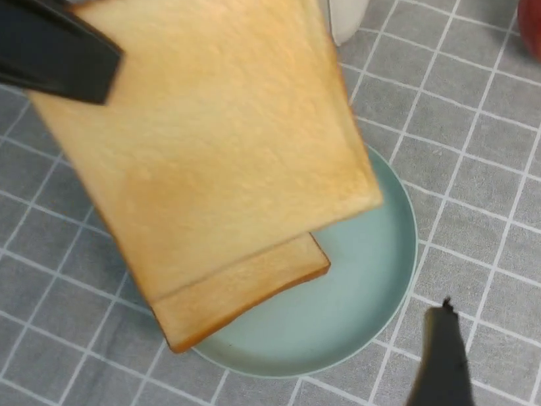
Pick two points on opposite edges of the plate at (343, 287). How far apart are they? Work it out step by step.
Physical span ~ 15.9 cm
Edges: (256, 376), (410, 201)
Span in pixels = sqrt((410 - 256)**2 + (376 - 201)**2) = 233 px
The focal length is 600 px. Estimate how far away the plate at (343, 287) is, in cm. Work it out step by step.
Distance = focal length * physical span / span in pixels = 600 * 15.9 / 233 = 40.9 cm
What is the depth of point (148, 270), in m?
0.259
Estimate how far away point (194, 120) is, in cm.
24.8
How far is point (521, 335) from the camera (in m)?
0.405
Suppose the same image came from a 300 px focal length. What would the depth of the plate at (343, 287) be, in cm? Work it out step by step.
Distance = focal length * physical span / span in pixels = 300 * 15.9 / 233 = 20.5 cm
